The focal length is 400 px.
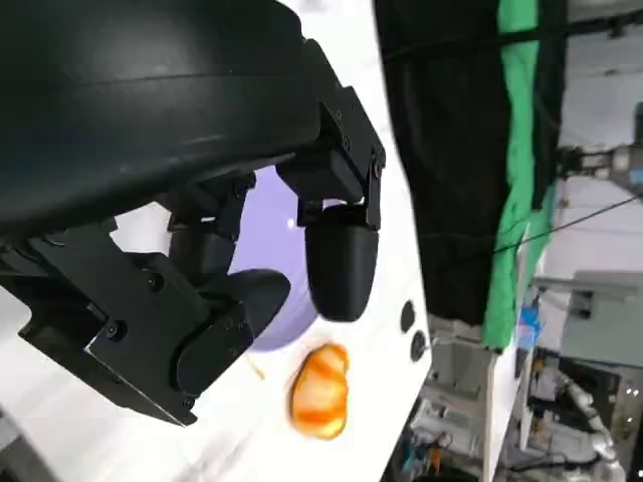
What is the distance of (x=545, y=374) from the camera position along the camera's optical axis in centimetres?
235.5

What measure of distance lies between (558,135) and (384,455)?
0.978 metres

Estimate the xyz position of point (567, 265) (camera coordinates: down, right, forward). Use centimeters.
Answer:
(10.9, 113.1, 184.7)

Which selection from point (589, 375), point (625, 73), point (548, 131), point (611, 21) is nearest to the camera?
point (611, 21)

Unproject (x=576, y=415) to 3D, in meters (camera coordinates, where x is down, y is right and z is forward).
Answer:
(0.925, 1.328, 2.083)

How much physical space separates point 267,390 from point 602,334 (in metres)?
1.291

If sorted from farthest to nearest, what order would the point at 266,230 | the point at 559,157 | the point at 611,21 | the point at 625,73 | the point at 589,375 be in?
the point at 589,375, the point at 625,73, the point at 559,157, the point at 611,21, the point at 266,230

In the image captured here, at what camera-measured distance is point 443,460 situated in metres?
2.268

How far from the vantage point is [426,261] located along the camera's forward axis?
1003 millimetres

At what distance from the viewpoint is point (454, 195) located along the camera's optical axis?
2.951 feet

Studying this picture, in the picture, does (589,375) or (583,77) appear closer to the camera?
(583,77)

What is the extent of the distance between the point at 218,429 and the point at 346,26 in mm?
439

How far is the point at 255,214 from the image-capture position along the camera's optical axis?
0.348m

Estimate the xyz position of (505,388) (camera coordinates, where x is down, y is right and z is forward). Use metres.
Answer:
(0.470, 0.575, 1.263)

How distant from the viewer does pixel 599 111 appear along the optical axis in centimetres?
155.9

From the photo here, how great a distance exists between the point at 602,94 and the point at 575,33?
1091 mm

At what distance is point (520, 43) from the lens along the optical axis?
28.94 inches

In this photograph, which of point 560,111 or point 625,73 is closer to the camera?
point 560,111

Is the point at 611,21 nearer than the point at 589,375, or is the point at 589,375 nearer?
the point at 611,21

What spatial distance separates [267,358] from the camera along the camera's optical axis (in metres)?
0.378

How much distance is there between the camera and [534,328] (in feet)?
4.301

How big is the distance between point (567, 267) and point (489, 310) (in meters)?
1.161

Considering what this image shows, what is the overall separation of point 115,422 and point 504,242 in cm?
84.4
